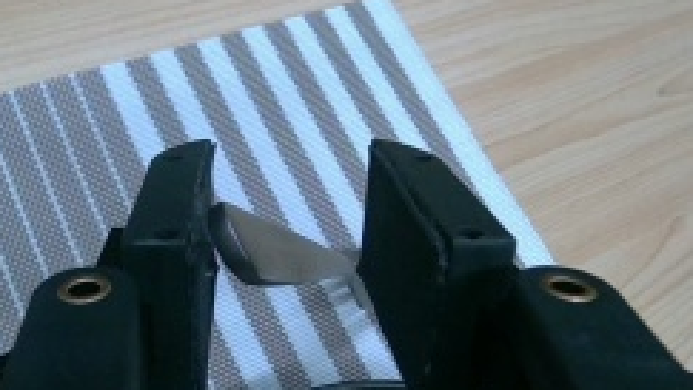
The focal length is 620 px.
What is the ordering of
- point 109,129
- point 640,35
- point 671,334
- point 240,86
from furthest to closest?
point 640,35 > point 671,334 > point 240,86 > point 109,129

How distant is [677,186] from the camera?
33.8 centimetres

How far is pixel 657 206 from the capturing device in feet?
1.074

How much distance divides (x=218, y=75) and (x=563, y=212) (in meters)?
0.172

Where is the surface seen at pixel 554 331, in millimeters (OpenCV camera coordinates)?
(22, 15, 70)

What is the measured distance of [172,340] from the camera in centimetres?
8.0

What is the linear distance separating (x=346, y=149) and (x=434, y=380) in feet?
0.647

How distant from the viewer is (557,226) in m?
0.301

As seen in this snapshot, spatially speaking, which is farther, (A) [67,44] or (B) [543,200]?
(B) [543,200]

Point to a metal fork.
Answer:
(283, 257)

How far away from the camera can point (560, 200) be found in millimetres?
308

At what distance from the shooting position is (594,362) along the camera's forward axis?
66 millimetres

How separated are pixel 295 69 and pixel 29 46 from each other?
11.6 centimetres

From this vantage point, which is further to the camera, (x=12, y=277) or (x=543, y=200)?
(x=543, y=200)

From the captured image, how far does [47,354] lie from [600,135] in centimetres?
31.9

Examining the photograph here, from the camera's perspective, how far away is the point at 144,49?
0.264 m

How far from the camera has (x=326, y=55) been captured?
29.6 centimetres

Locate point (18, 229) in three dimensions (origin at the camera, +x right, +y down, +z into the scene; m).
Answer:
(-0.122, 0.013, 0.215)
